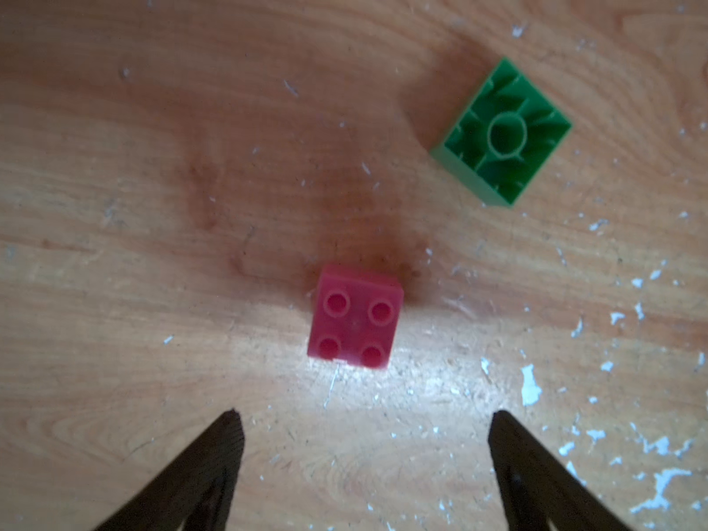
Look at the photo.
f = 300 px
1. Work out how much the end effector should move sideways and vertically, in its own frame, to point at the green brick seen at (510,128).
It's 50 mm to the right and 79 mm up in the gripper's frame.
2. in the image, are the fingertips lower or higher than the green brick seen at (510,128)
The fingertips are lower in the image.
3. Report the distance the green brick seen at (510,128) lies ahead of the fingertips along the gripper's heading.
I'd say 47 mm.
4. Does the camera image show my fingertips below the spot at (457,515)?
No.
